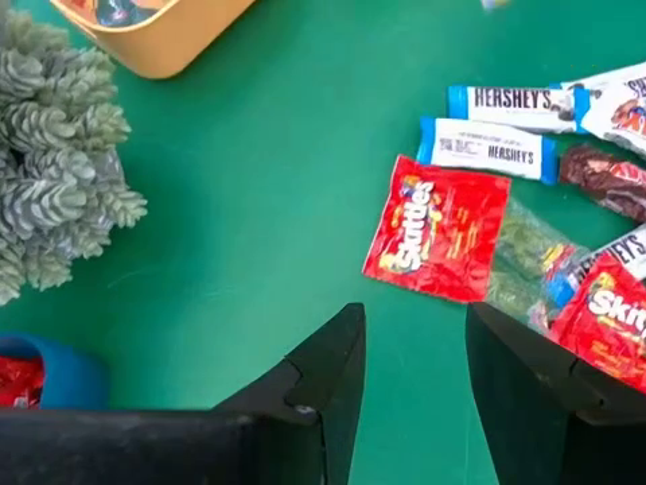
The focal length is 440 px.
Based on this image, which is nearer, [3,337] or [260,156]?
[3,337]

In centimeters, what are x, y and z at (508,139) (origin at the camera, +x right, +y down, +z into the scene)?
(12.0, -6.7, 27.4)

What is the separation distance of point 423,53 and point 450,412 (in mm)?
240

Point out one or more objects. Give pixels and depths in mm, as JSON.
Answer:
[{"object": "small blue tray", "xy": [6, 377], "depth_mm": 237}]

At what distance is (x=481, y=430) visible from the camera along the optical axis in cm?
23.9

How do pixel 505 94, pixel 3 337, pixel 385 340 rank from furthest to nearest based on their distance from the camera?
pixel 505 94 > pixel 385 340 > pixel 3 337

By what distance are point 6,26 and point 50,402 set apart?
153 mm

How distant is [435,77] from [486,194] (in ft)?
0.312

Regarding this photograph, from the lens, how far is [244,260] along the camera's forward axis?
0.271m

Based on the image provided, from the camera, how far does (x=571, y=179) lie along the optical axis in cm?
25.4

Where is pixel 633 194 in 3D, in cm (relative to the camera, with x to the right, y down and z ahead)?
(18.9, -2.9, 24.9)

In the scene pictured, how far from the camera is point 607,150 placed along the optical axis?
276 millimetres

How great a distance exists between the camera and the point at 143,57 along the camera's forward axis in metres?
0.272

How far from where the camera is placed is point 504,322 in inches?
3.42

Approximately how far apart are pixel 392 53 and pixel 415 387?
0.225 metres

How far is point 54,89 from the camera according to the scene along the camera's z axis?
19.8cm

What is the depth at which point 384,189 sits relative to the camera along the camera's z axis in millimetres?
279

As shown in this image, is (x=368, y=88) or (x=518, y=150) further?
(x=368, y=88)
